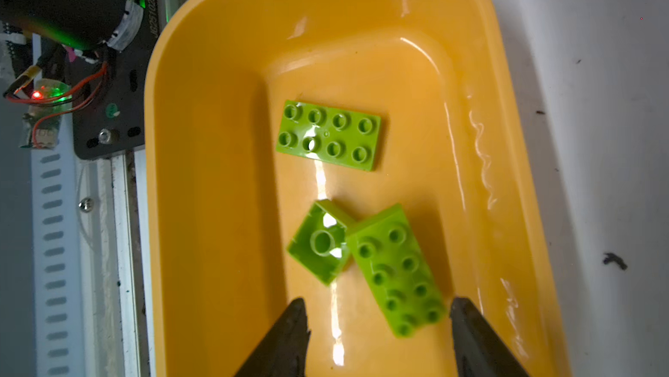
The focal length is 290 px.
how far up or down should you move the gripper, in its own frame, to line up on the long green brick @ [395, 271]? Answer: The TCP, moving up or down in the gripper's frame to center on the long green brick @ [395, 271], needs to go 3.1 cm down.
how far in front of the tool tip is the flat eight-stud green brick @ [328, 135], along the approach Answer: That'd be 9.9 cm.
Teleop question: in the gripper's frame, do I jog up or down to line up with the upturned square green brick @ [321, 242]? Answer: In the tool frame, the vertical direction toward the upturned square green brick @ [321, 242] is down.
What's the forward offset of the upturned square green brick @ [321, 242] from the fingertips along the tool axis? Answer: 6.5 cm.
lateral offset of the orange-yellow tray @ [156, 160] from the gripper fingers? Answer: Roughly 10.0 cm to the left for the orange-yellow tray @ [156, 160].
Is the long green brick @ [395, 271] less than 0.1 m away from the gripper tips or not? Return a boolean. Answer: true
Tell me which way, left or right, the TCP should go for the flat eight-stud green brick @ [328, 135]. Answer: That's left.
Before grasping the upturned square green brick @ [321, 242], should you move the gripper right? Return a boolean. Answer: false
